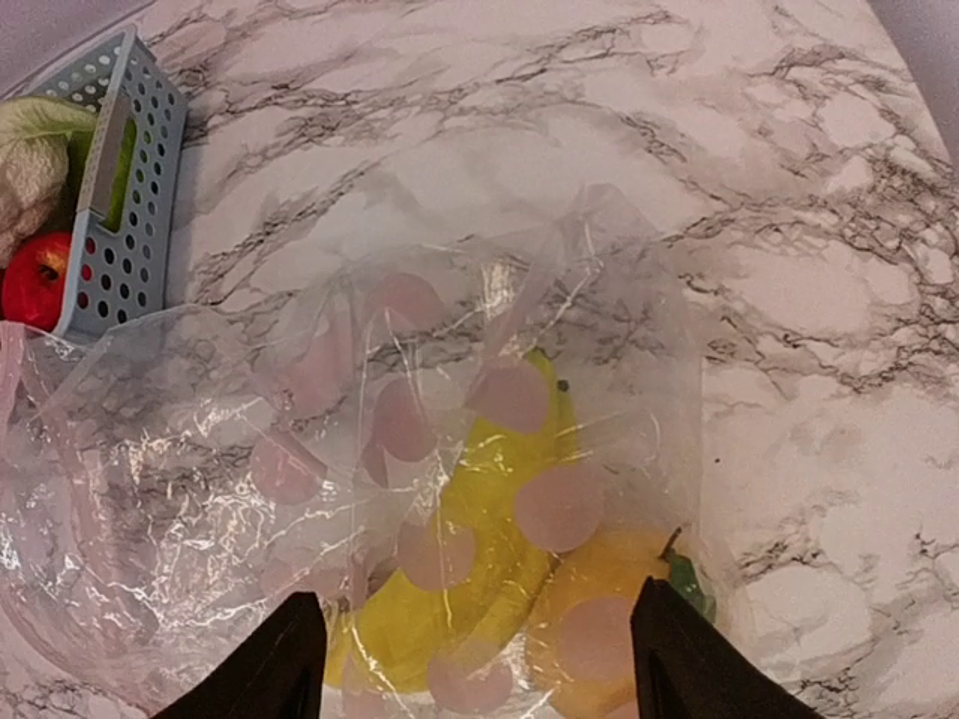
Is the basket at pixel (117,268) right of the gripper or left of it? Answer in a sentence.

Relative to the gripper, the basket is on the left.

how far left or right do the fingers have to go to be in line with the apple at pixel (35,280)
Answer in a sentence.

The left/right gap between the gripper fingers and the apple at pixel (35,280) measures 24.1 cm to the left.

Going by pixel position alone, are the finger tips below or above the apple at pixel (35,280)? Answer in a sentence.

In the photo, the finger tips are below the apple at pixel (35,280).

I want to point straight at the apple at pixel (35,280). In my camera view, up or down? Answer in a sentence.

For the fingers to point right at the apple at pixel (35,280), the wrist-cam view says move up.

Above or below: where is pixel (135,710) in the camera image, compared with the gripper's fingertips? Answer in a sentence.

Pixel (135,710) appears below the gripper's fingertips in the camera image.

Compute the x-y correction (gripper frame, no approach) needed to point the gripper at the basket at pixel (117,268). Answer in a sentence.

To line the gripper up with the basket at pixel (117,268) in its own frame, it should move 18.9 cm to the left and 2.7 cm up.

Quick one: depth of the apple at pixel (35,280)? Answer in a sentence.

The camera's distance to the apple at pixel (35,280) comes out to 21.4 cm.

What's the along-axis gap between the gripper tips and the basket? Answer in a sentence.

The approach-axis offset between the TCP and the basket is 16.6 cm.

